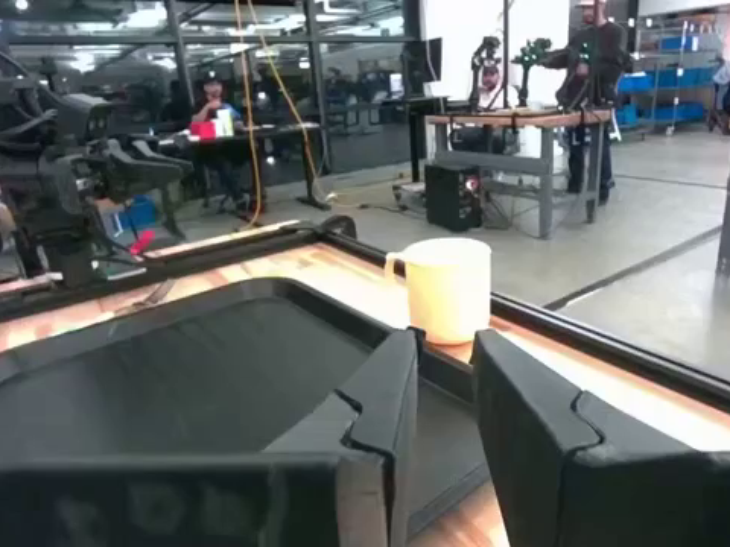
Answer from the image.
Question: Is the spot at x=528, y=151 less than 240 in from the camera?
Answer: yes

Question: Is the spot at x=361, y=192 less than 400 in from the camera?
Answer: yes

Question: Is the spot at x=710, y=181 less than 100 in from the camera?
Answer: no

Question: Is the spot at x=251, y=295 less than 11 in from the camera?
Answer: no

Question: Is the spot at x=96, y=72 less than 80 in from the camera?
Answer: no

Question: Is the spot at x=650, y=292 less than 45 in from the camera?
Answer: no

